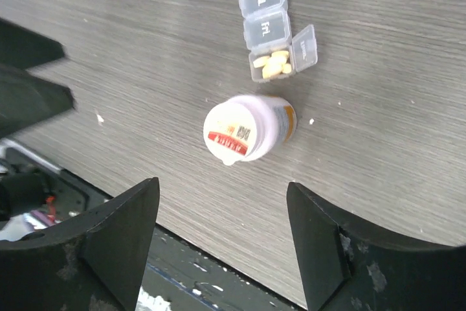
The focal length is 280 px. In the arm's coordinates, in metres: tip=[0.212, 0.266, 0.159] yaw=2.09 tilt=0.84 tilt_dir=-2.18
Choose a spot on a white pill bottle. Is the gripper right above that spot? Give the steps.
White pill bottle: pixel (250, 124)
Spot straight below the gripper: (286, 154)
Error right in the image: about 0.000 m
Error up in the image: about 0.033 m
Image right, in the arm's axes = (cos(yaw), sin(yaw)) = (cos(2.09), sin(2.09)) = (-0.496, 0.868)
Image up, in the arm's axes = (-sin(yaw), cos(yaw)) = (-0.868, -0.496)
Move = error right * image right + error up * image up = 0.000 * (-0.496, 0.868) + 0.033 * (-0.868, -0.496) = (-0.029, -0.016) m
New position = tip + move = (0.212, 0.266) + (-0.029, -0.016) = (0.183, 0.250) m
Length of the move = sqrt((-0.029)^2 + (-0.016)^2) = 0.033 m
Lined up (within 0.02 m)? 0.033 >= 0.02, so no
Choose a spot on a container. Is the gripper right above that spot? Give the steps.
Container: pixel (303, 46)
Spot straight below the gripper: (286, 154)
Error right in the image: about 0.023 m
Error up in the image: about 0.092 m
Image right, in the arm's axes = (cos(yaw), sin(yaw)) = (cos(2.09), sin(2.09)) = (-0.496, 0.868)
Image up, in the arm's axes = (-sin(yaw), cos(yaw)) = (-0.868, -0.496)
Move = error right * image right + error up * image up = 0.023 * (-0.496, 0.868) + 0.092 * (-0.868, -0.496) = (-0.091, -0.026) m
New position = tip + move = (0.212, 0.266) + (-0.091, -0.026) = (0.121, 0.240) m
Length of the move = sqrt((-0.091)^2 + (-0.026)^2) = 0.095 m
Lined up (within 0.02 m)? 0.095 >= 0.02, so no
